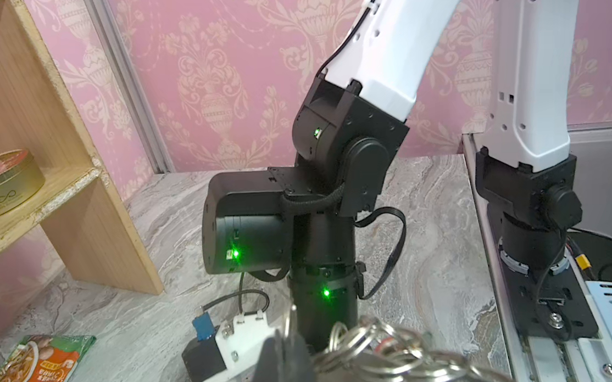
[request] For this image, determine the depth of the spot at pixel x=109, y=232.
[reply] 523 mm.
[request] Less than 200 mm from the camera: is that where the spot at pixel x=135, y=332 is?
[reply] No.
[request] camera to the spot at pixel x=603, y=279 distance pls
[reply] 447 mm.
[request] Which one is deeper in the image, the spot at pixel x=407, y=341 or the spot at pixel x=74, y=123?
[reply] The spot at pixel x=74, y=123.
[request] Does the gap between the lens and the spot at pixel x=484, y=257 exceed 300 mm?
[reply] Yes.
[request] How far into the scene is the spot at pixel x=284, y=140, counting from the camera?
[reply] 849 mm.
